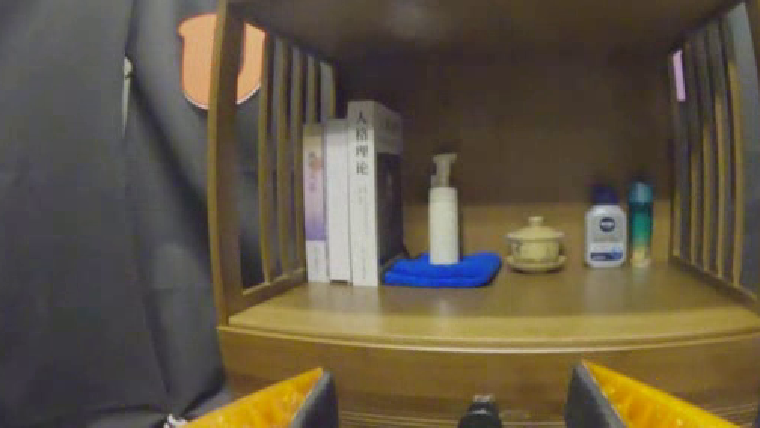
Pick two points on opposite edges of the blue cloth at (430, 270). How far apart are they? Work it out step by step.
Actual span ≈ 14.4 cm
Edge pixels: (388, 270), (498, 270)
Apparent span = 498 - 388 = 110 px
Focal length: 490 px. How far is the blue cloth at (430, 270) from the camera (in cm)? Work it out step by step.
Depth = focal length × actual span / apparent span = 490 × 14.4 / 110 = 64.1 cm
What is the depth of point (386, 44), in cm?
66.3
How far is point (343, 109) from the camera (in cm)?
77.3
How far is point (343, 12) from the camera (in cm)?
52.5
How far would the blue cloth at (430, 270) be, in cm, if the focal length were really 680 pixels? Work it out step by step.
Depth = focal length × actual span / apparent span = 680 × 14.4 / 110 = 89.0 cm
